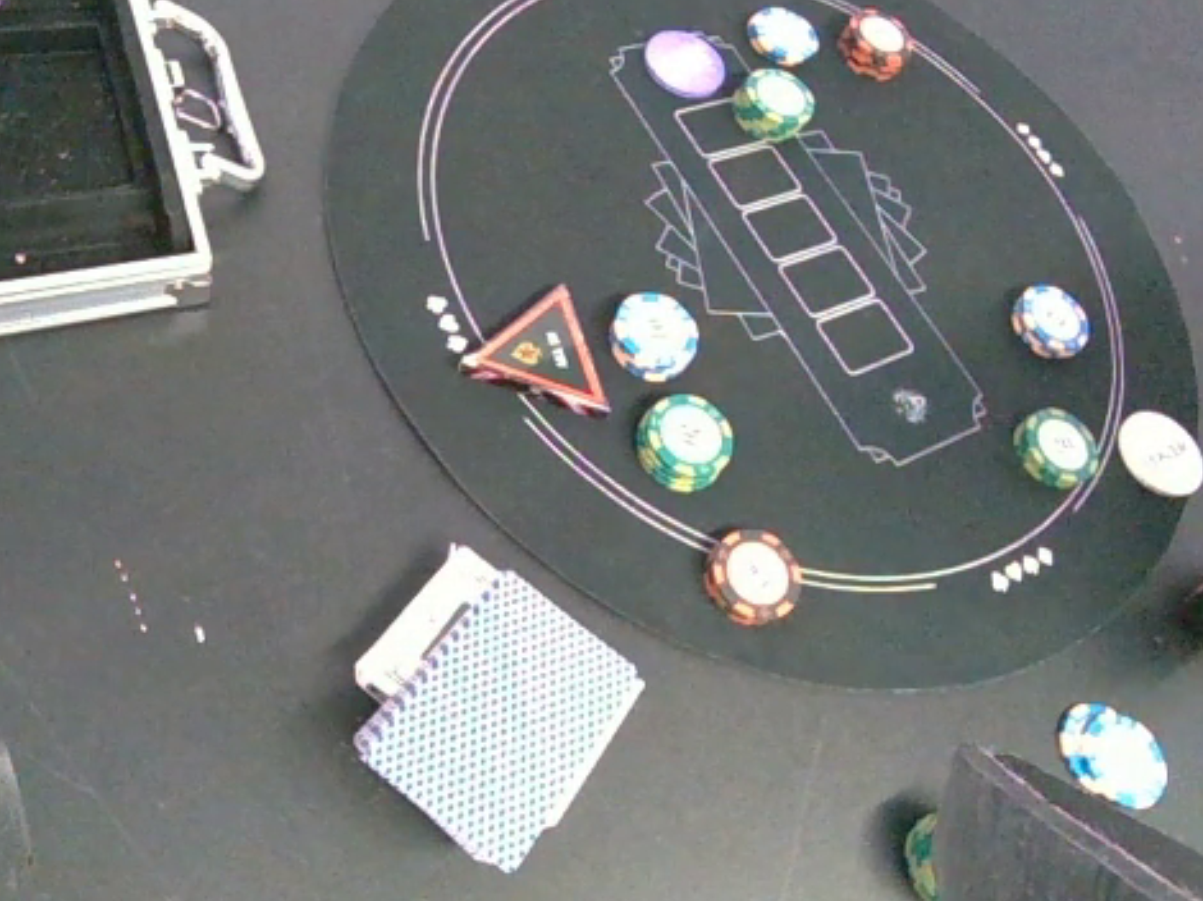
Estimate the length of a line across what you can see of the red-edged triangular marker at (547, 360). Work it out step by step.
Actual size ~ 4.8 cm
Edge pixels: (491, 381), (587, 346)
Size in the image = sqrt((587 - 491)**2 + (381 - 346)**2) = 102 px
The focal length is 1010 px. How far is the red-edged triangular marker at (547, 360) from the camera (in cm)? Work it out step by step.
Depth = focal length * actual size / size in the image = 1010 * 4.8 / 102 = 47.5 cm
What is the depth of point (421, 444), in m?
0.430
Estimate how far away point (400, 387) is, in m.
0.437
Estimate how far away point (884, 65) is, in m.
0.590
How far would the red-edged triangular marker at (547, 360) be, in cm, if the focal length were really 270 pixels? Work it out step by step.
Depth = focal length * actual size / size in the image = 270 * 4.8 / 102 = 12.7 cm
